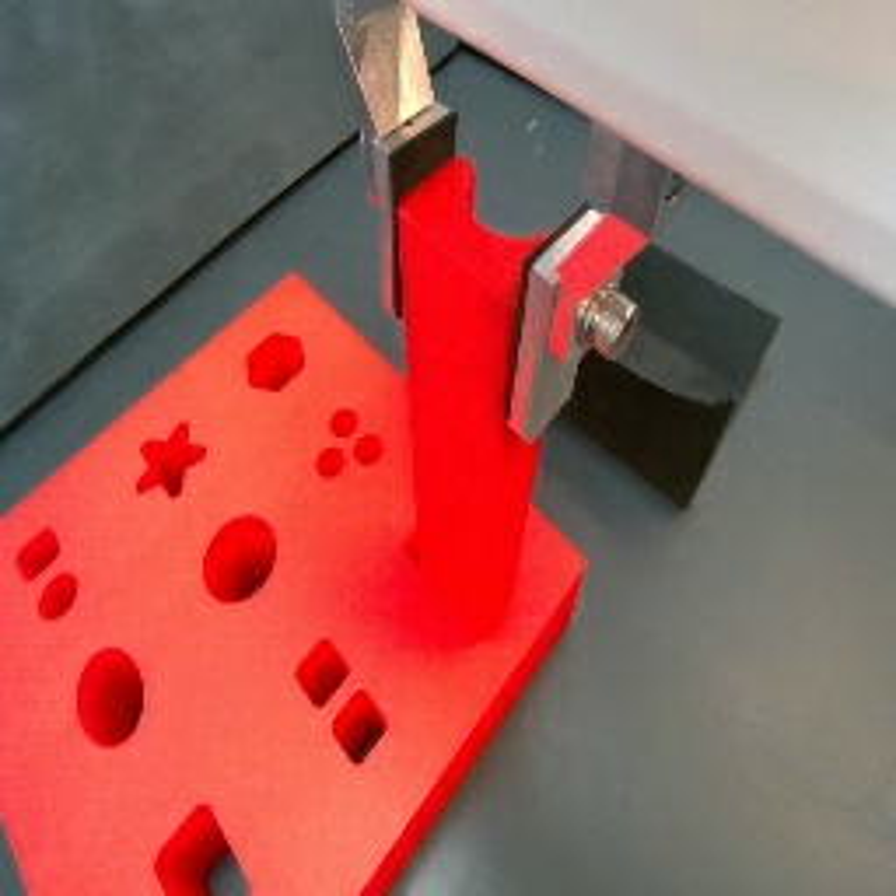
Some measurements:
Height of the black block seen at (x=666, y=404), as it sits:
63 mm.
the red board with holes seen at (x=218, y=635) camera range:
245 mm.
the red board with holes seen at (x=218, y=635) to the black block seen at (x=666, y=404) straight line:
235 mm.
